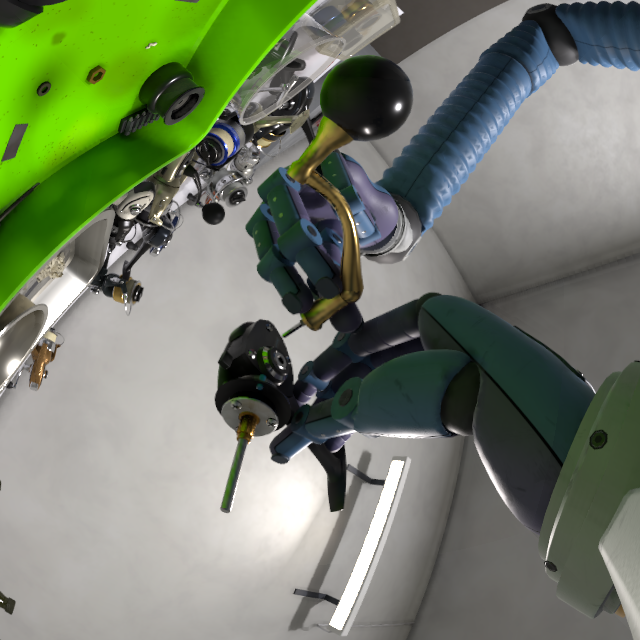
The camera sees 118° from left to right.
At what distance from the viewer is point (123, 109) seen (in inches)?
7.14

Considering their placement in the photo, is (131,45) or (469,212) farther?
(469,212)

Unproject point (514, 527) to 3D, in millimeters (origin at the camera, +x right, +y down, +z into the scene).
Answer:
(894, 953, 1009)

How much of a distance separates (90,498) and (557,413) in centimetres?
72.2

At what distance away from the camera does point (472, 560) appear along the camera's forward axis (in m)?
1.023

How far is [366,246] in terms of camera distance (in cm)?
26.8

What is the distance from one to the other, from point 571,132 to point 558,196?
1.379 feet

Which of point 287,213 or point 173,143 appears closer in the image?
point 287,213

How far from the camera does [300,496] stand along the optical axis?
77.8cm

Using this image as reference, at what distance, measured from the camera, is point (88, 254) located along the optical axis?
328mm

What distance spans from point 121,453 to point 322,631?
866mm

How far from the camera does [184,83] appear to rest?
0.183 metres

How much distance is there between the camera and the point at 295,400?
17.8 cm

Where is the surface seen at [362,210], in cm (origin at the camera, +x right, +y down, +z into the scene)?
(2.3, -6.0, 16.2)

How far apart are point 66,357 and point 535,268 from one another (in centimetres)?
246.7

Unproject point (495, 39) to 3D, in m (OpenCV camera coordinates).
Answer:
(0.894, -1.428, 0.938)

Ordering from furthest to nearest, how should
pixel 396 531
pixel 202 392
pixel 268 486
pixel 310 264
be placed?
pixel 396 531 > pixel 268 486 > pixel 202 392 > pixel 310 264

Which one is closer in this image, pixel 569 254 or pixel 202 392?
pixel 202 392

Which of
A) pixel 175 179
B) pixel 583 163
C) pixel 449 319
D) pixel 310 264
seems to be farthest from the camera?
pixel 583 163

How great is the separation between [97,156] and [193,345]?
1.806 ft

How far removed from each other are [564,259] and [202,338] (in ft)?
7.293

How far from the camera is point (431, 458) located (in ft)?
4.197

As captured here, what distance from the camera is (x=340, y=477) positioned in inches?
6.78
